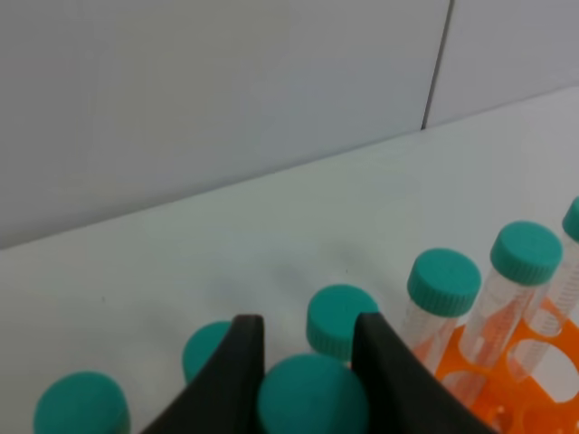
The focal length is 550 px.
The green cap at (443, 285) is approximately 22 millimetres in width.
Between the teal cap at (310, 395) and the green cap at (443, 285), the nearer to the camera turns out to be the teal cap.
